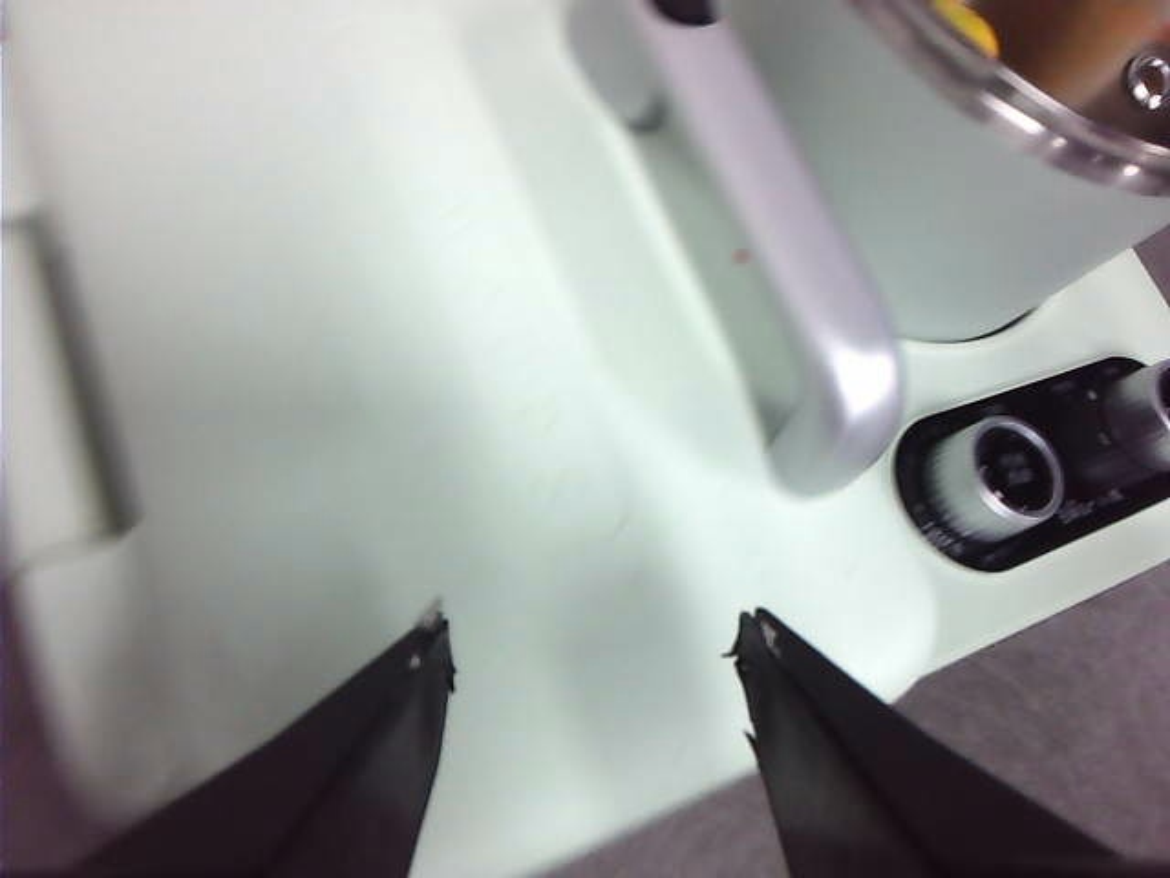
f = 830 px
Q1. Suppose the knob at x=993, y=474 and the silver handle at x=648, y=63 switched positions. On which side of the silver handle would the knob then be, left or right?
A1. Left.

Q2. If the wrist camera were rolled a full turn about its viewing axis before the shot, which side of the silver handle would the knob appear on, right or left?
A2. Right.

